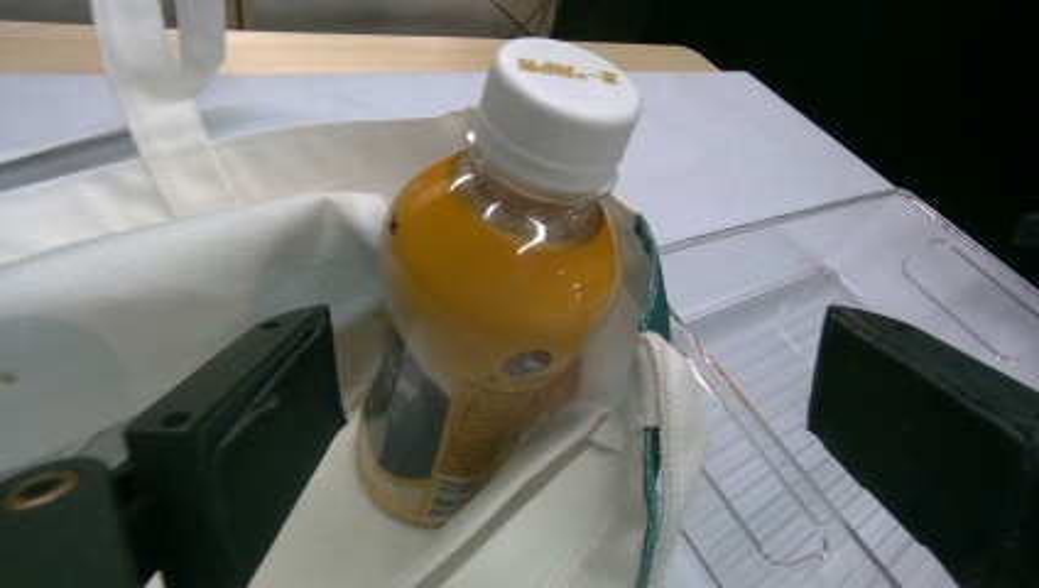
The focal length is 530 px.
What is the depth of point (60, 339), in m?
0.13
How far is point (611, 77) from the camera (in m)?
0.10
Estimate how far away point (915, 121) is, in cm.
62.9
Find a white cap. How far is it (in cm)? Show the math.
Pixel: (557, 116)
Endpoints: (483, 88), (625, 142)
Size in the image = sqrt((625 - 483)**2 + (142 - 88)**2) = 152 px
Physical size ~ 2.7 cm
Depth = focal length * physical size / size in the image = 530 * 2.7 / 152 = 9.4 cm
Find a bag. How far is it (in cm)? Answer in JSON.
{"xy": [167, 246], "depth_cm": 14.2}
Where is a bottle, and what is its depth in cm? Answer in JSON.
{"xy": [498, 253], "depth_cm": 10.5}
